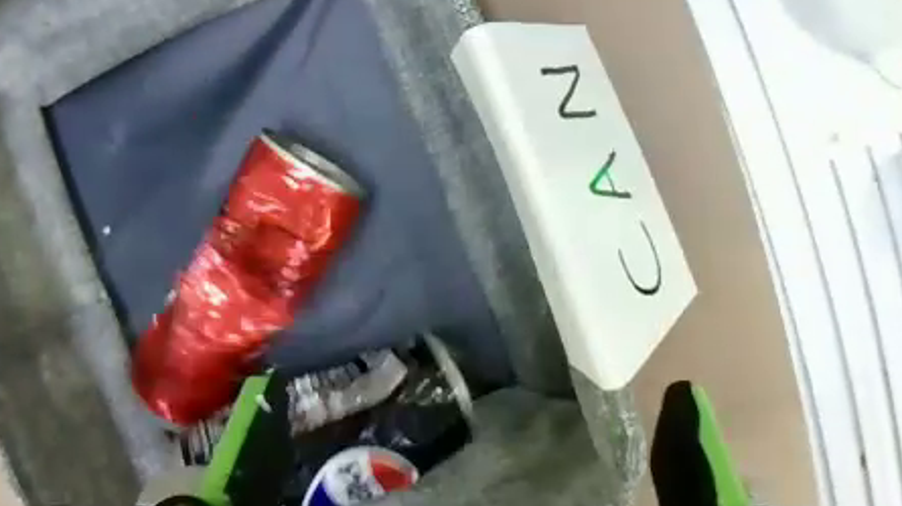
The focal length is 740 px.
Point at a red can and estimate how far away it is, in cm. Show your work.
Position in the image: (290, 211)
Edges: (193, 258), (294, 317)
Apparent span = sqrt((294 - 193)^2 + (317 - 258)^2) = 117 px
Actual span ≈ 4.6 cm
Depth = focal length * actual span / apparent span = 740 * 4.6 / 117 = 29.1 cm
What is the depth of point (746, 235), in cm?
31.3
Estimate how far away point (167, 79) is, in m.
0.33
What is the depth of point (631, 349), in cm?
23.4
